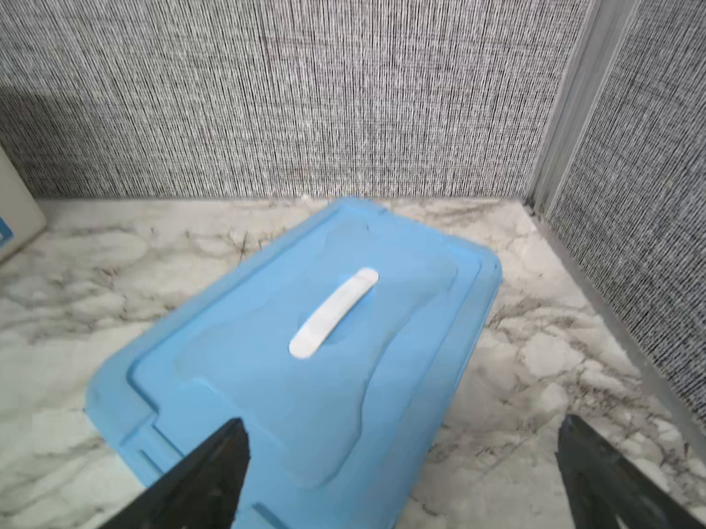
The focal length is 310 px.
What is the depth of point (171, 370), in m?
0.233
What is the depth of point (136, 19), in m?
0.353
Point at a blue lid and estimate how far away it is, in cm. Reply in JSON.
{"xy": [281, 378], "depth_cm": 23.5}
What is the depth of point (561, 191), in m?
0.489
